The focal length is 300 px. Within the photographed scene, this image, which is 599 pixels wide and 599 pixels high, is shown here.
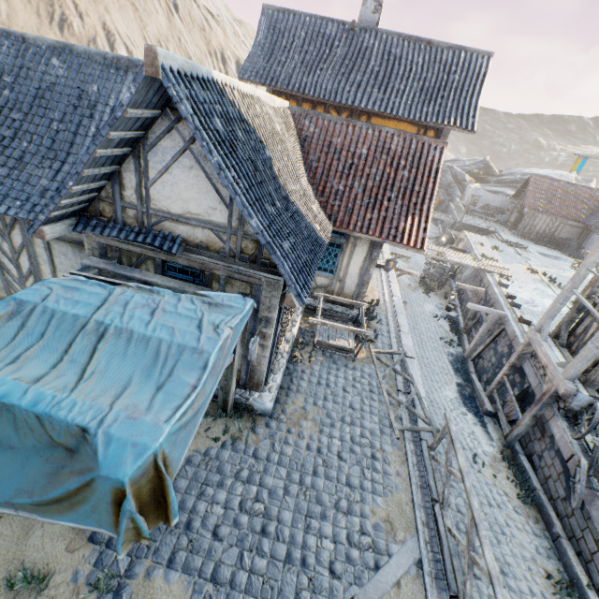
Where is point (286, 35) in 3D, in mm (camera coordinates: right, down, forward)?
(-553, -11573, 13109)

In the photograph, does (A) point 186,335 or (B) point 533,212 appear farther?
(B) point 533,212

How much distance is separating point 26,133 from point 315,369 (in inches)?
346

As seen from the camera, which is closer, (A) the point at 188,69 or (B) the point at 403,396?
(A) the point at 188,69

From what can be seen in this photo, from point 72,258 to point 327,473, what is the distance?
7.33 m

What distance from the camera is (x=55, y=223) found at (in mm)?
5520

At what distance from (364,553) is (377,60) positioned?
16697 mm

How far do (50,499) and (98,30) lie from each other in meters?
66.1

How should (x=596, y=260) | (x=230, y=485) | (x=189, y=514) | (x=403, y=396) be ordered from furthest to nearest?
(x=596, y=260) → (x=403, y=396) → (x=230, y=485) → (x=189, y=514)

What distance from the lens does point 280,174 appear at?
6992 mm

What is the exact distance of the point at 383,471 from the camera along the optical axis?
6.51m

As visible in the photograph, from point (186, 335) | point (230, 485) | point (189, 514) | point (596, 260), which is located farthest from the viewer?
point (596, 260)

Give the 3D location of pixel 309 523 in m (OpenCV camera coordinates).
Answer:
(0.18, 4.03, 5.38)

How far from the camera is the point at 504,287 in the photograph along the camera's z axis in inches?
686

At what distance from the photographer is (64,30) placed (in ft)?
139

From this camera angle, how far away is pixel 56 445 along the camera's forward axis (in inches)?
120

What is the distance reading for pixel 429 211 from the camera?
9.70m

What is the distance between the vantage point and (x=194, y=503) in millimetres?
5301

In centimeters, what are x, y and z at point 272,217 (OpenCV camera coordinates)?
(-49, -149, 545)

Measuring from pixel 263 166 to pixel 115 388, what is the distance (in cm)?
480

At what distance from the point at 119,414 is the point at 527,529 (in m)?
10.5

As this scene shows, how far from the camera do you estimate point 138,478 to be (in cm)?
289

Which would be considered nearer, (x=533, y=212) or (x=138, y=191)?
(x=138, y=191)
